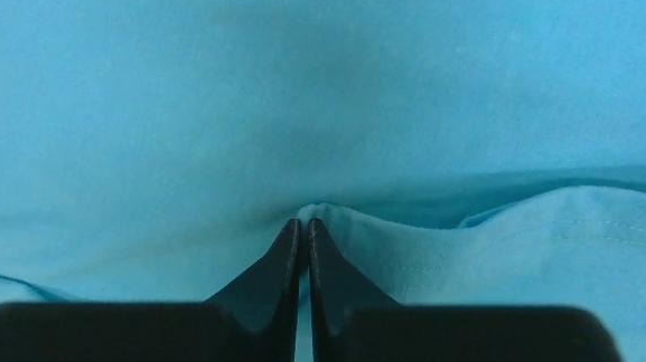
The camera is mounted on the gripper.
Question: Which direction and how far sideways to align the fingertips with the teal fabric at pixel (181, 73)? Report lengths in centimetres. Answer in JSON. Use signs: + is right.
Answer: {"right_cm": -4.2}

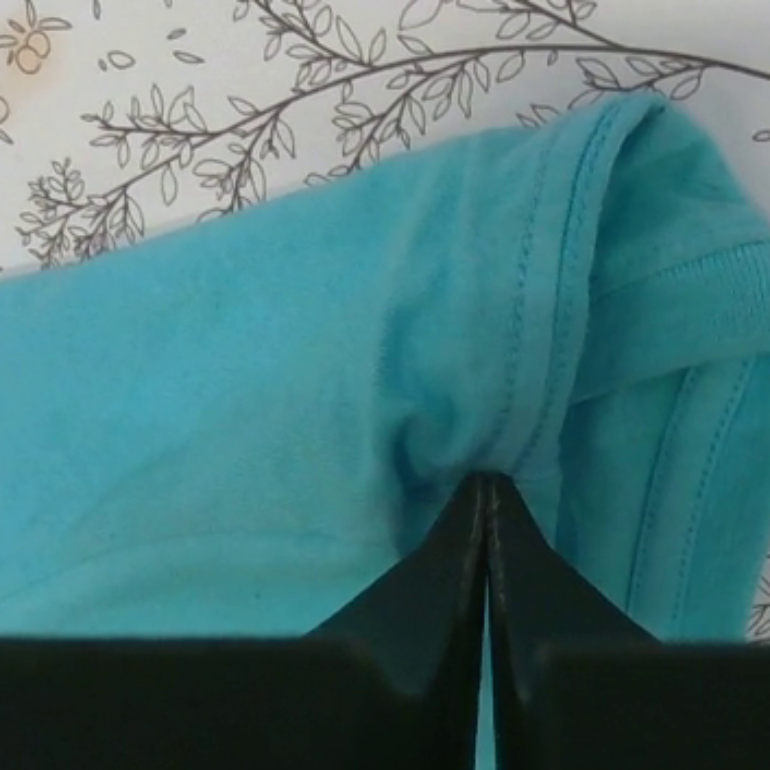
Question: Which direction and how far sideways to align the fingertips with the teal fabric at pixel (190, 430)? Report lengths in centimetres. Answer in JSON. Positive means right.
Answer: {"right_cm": -5.6}

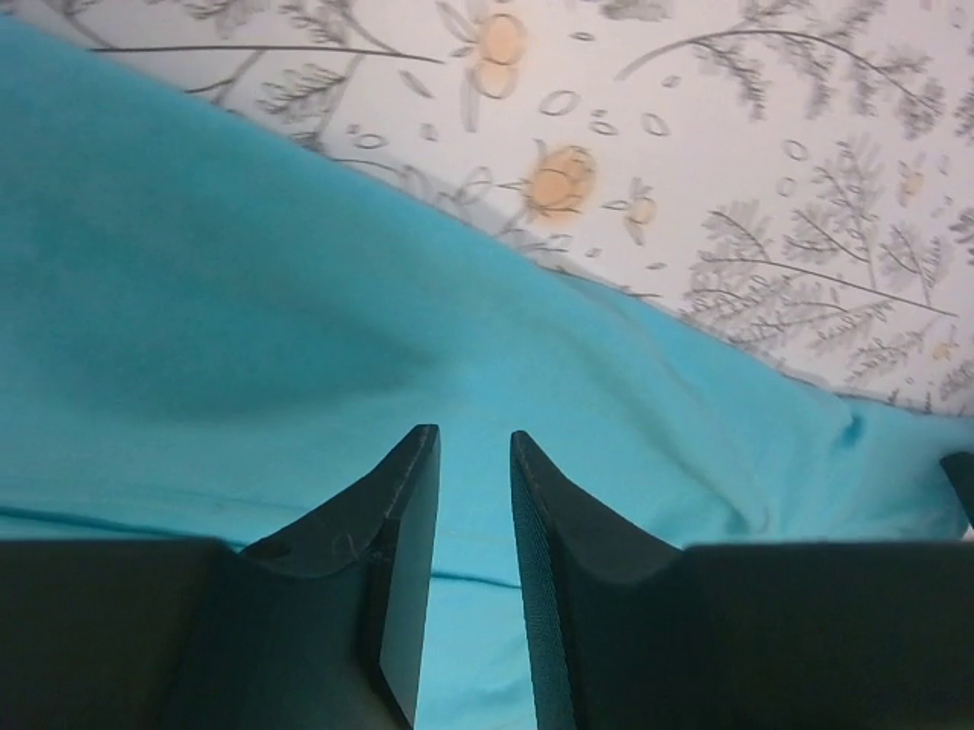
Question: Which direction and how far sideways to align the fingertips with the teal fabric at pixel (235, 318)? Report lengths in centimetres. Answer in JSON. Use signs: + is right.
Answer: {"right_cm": -5.6}

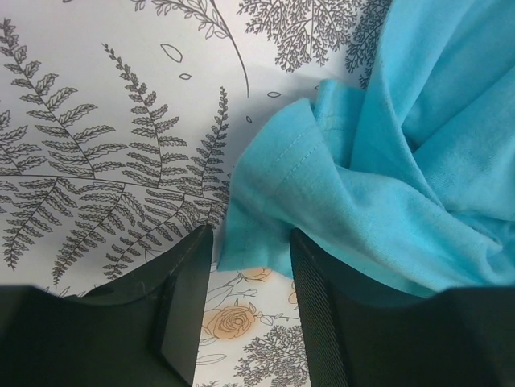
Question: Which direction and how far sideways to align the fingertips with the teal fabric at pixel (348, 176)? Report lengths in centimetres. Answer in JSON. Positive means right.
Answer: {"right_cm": 3.6}

